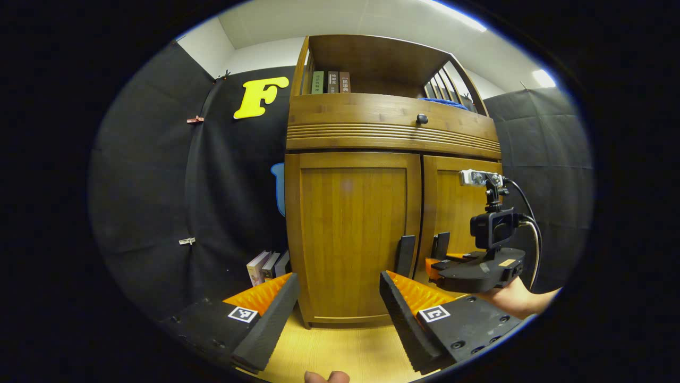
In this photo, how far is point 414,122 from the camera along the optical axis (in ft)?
1.058

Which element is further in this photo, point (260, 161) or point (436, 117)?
point (260, 161)

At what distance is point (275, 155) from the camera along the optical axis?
751 millimetres

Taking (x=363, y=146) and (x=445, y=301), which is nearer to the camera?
(x=445, y=301)

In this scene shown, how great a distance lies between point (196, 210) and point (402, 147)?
0.988 m

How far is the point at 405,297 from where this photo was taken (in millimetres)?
96

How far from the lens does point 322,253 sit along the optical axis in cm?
34.8

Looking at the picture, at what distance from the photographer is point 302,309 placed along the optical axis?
1.184 ft

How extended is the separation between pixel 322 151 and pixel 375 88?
2.235 feet

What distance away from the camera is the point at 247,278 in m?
0.790

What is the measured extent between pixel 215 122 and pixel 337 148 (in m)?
0.844

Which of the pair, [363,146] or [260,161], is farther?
[260,161]

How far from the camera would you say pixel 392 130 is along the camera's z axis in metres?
0.325

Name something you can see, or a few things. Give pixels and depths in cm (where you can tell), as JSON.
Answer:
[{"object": "round knob", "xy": [422, 118], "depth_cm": 30.0}, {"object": "pale wood floor", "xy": [340, 351]}, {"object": "shoe cabinet", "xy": [393, 133], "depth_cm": 32.4}]

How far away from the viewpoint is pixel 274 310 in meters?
0.080

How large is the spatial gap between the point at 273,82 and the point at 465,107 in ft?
3.186

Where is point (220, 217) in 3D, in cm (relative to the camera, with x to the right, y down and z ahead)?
(-62.6, 14.0, 73.0)

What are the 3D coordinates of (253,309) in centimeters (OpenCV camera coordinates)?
(-5.7, 8.6, 7.7)
